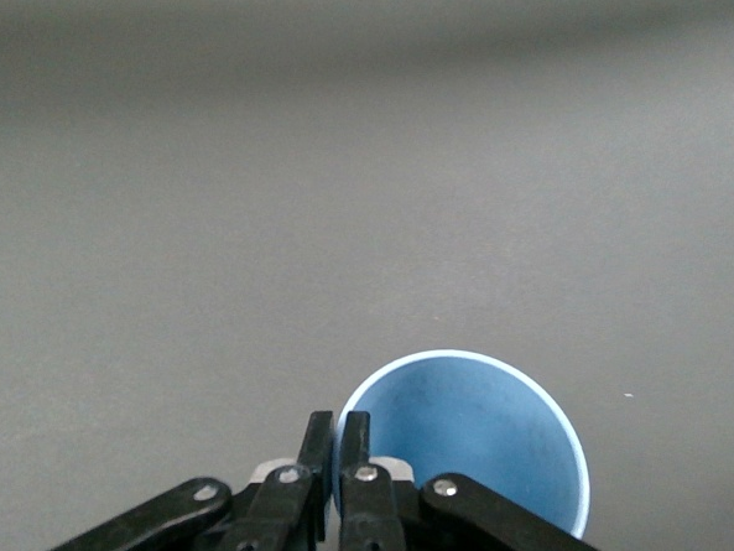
Point (369, 227) and point (530, 66): how much farther off is the second one? Answer in a sentence.
=> Relative to point (369, 227), point (530, 66) is further back by 3.9 inches.
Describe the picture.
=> A black two-fingered gripper has its fingers at the rim of a blue cup with a pale edge, against a plain grey surface.
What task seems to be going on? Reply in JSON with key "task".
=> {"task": "gripping a cup by its rim"}
distance from camera to the cup near (467, 437)? Answer in a sentence.
=> The scene depth at the cup near (467, 437) is 7.2 inches.
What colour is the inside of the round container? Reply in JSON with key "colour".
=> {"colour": "blue"}
Note to self: check how much farther point (708, 245) is from the camera than point (400, 452). Answer in a sentence.
=> Behind point (400, 452), at a greater camera distance, sits point (708, 245), by 7.7 inches.
Estimate the depth separation of point (725, 123) relative to point (239, 325). Answer in a sentence.
=> Along the optical axis, point (725, 123) is offset behind point (239, 325) by 6.4 inches.
